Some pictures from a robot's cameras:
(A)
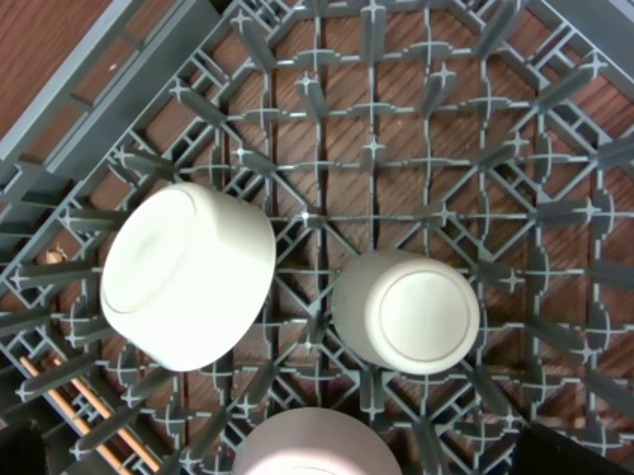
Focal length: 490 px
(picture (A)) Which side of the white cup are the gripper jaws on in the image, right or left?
right
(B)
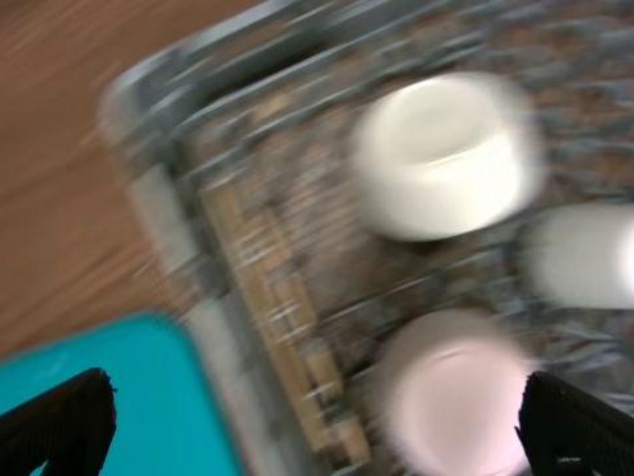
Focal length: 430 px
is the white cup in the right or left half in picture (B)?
right
